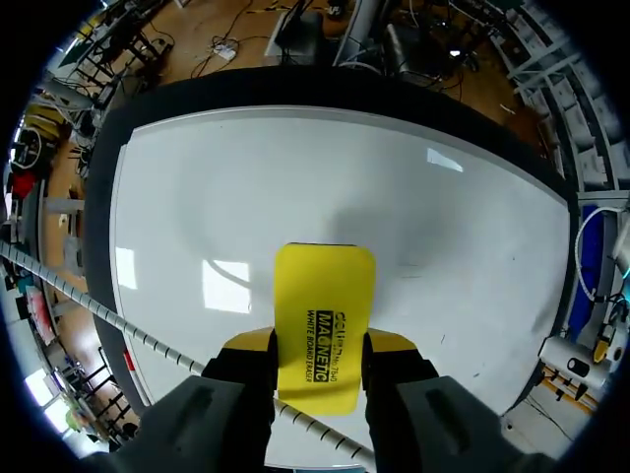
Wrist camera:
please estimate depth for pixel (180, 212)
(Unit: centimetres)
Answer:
About 18.2 centimetres from the camera.
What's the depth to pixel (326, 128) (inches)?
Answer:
Pixel (326, 128) sits about 7.2 inches away.
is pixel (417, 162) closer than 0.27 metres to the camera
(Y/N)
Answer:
Y
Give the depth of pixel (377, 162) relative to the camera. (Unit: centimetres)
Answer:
Depth: 18.6 centimetres.
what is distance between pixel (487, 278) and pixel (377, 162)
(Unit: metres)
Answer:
roughly 0.203 metres
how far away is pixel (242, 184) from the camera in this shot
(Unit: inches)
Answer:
That's 7.2 inches.
